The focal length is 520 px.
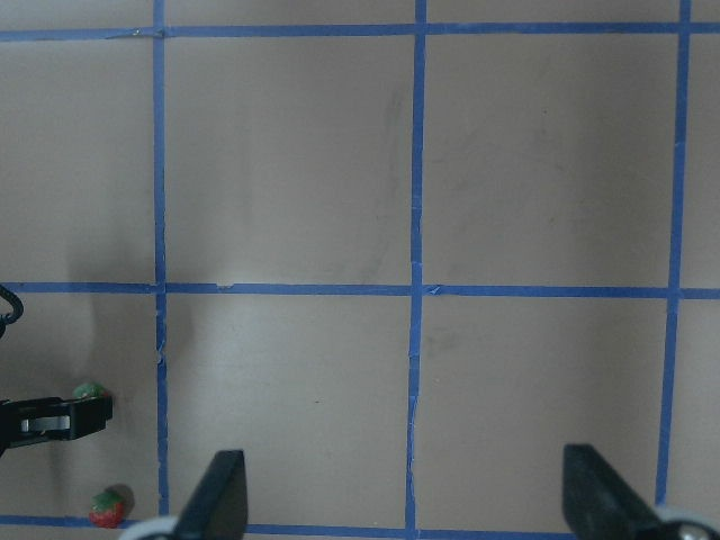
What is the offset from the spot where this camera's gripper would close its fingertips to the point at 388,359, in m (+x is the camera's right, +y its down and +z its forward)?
(0.013, 0.025, 0.333)

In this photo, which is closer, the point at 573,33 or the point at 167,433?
the point at 573,33

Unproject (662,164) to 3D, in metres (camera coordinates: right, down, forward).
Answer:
(0.272, -0.097, 0.471)

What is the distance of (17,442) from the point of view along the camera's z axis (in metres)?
0.40

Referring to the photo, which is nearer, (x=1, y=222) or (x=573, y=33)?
(x=573, y=33)

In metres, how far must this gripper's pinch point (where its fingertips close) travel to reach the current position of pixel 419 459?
0.36

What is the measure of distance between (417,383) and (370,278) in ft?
0.36

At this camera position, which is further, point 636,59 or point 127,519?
point 127,519

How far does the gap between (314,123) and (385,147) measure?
69 mm

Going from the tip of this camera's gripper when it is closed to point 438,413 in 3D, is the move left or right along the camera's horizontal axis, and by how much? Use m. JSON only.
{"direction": "right", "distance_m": 0.060}

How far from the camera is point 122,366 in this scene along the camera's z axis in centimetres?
50.3

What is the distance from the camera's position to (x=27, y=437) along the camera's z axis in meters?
0.40

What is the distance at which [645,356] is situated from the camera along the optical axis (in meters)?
0.48

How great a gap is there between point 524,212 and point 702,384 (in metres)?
0.23

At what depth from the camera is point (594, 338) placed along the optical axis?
48.5 centimetres

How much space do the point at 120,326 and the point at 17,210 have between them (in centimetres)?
14.8

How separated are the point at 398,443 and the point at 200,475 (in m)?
0.20

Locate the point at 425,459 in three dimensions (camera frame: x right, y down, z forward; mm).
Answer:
(61, 180, 499)

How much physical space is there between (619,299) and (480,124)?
0.675 ft

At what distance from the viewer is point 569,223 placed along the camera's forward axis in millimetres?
478

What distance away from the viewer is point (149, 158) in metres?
0.49

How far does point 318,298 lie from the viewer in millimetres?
492

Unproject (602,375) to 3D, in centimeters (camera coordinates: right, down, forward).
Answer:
(22.5, 9.7, 48.7)

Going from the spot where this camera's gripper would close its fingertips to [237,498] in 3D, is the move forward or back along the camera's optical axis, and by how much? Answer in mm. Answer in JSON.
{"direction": "back", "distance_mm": 23}

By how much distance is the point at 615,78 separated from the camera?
467mm
